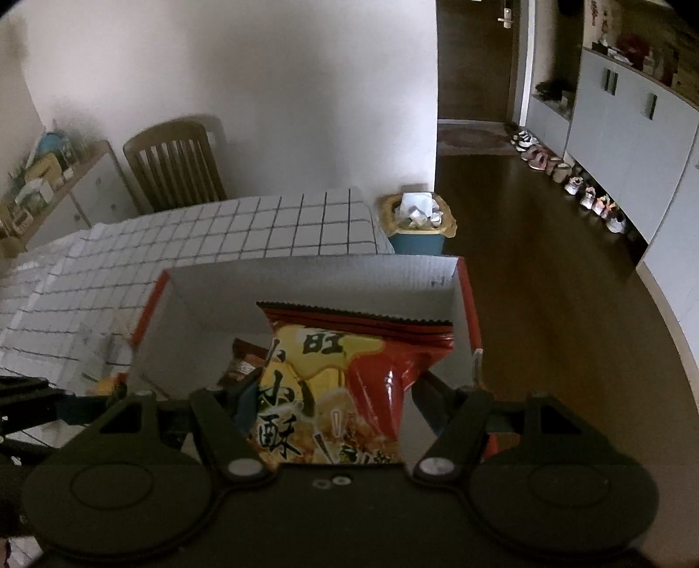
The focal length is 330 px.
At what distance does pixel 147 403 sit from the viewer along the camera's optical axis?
0.07 m

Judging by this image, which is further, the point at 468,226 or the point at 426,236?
the point at 468,226

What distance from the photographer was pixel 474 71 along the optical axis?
200.7 cm

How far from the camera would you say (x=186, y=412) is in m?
0.08

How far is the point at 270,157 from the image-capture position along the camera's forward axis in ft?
3.65

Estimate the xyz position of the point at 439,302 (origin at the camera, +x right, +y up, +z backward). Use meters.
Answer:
(0.088, -0.004, -0.288)

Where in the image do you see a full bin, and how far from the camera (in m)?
(417, 223), 1.122 m

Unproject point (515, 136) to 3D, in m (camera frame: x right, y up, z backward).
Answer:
(1.359, 1.268, -2.066)

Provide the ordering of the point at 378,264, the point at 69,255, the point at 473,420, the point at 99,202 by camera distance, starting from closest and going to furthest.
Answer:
the point at 473,420 < the point at 378,264 < the point at 69,255 < the point at 99,202

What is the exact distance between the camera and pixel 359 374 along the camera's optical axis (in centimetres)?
11.8

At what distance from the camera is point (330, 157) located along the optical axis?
1124mm

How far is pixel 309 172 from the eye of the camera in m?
1.17

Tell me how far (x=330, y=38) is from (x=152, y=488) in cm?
110.7

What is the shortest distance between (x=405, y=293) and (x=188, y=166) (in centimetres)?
111.2

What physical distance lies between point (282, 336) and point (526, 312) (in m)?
1.34

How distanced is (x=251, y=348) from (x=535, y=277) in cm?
141.8

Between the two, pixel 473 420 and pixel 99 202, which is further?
pixel 99 202

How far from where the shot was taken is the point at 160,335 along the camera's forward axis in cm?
27.1

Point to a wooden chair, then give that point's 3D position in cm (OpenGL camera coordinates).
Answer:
[175, 166], at (-65.1, 51.0, -107.3)
